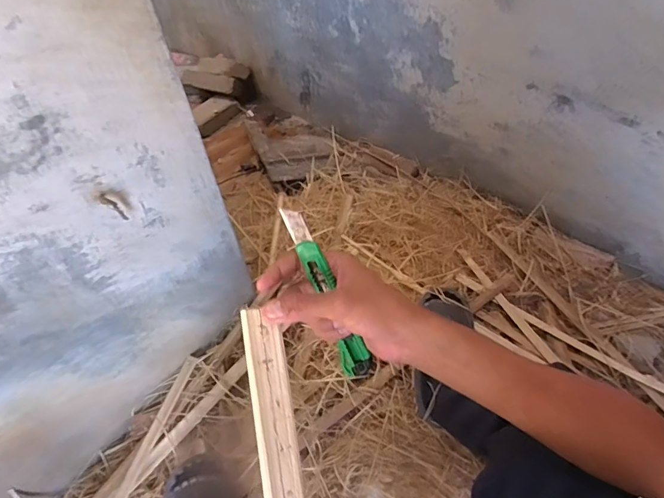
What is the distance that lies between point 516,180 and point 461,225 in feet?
0.64

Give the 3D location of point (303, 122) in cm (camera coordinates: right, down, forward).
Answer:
(-10.1, -46.2, 164.9)

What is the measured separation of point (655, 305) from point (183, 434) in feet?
3.63

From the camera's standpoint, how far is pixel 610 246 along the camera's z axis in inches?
44.27

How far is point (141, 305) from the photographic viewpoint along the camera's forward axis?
2.716 feet

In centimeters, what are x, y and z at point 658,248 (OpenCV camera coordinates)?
(78.9, -0.1, 105.6)

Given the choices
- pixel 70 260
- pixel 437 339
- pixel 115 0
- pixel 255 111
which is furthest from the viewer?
pixel 255 111

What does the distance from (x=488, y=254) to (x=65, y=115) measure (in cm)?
93.0

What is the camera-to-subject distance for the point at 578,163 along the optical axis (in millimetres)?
1056

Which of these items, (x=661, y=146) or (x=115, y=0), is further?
(x=661, y=146)

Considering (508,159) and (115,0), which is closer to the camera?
(115,0)

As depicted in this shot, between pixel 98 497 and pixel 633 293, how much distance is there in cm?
124.8

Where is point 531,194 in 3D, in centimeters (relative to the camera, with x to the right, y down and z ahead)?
(54.1, -14.7, 119.4)

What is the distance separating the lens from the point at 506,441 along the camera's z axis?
506 millimetres

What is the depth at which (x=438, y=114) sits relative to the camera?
1.24 metres

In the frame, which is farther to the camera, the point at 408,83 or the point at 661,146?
the point at 408,83

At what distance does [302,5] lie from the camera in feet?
4.35

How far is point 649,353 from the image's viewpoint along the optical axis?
0.96 meters

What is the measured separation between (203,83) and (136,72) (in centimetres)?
110.2

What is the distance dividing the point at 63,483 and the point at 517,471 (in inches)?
33.93

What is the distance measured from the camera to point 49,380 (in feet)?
2.51

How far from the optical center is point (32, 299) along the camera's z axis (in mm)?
669

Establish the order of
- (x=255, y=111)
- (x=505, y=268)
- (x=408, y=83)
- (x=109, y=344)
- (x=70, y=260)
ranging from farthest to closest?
(x=255, y=111) → (x=408, y=83) → (x=505, y=268) → (x=109, y=344) → (x=70, y=260)
